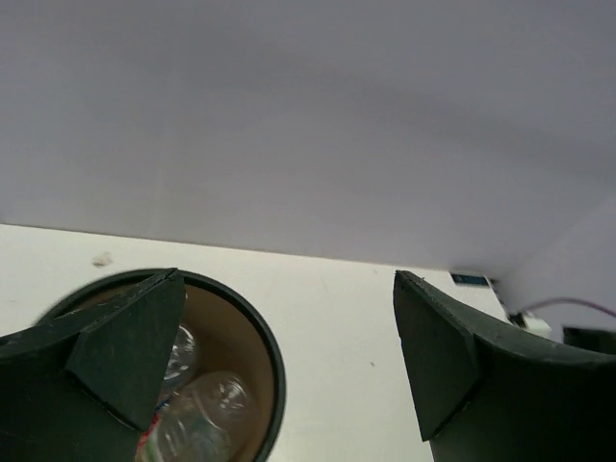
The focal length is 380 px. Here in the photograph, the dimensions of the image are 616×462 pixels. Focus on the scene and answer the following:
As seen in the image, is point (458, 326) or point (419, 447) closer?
point (458, 326)

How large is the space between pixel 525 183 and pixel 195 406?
2.151 feet

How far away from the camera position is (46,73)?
1.335ft

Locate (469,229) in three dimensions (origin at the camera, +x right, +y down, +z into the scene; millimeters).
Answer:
(340, -10, 761)

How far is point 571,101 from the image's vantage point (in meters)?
0.551

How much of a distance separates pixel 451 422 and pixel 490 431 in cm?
1.9

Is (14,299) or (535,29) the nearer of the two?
(535,29)

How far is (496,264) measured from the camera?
88.8cm

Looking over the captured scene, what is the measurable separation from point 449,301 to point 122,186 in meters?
0.534

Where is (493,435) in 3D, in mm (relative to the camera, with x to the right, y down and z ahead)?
(38, 39, 73)

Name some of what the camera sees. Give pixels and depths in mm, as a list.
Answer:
- bottles (204, 416): 314 mm

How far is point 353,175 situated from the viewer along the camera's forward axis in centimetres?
59.8

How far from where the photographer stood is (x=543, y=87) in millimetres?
524

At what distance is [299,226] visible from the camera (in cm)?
67.0

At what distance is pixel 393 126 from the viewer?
1.757 feet

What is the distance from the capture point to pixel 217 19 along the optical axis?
394mm

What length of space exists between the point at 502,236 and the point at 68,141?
80.3 centimetres

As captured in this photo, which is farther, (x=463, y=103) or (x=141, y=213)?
(x=141, y=213)
